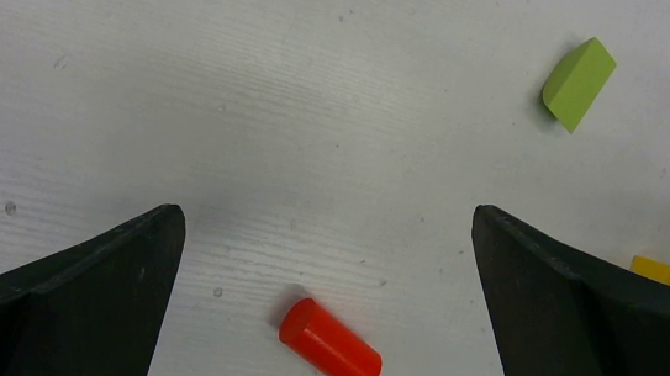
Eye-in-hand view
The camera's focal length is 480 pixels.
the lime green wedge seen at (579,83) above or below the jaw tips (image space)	above
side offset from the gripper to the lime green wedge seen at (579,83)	14 cm to the right
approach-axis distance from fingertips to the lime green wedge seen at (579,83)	13 cm
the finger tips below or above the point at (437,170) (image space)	below
